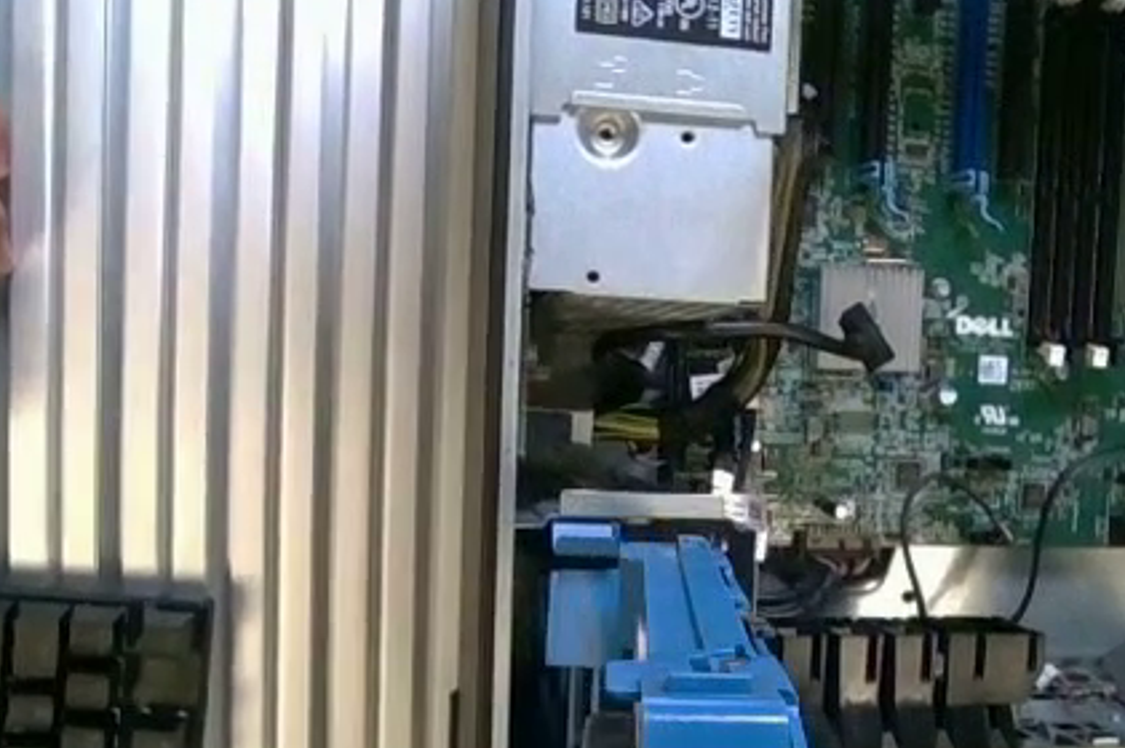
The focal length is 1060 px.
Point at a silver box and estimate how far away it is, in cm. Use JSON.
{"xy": [648, 172], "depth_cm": 27.0}
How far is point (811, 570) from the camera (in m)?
0.438
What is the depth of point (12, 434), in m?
0.406
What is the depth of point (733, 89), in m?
0.270
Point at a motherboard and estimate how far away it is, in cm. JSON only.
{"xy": [1088, 199], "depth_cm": 45.0}
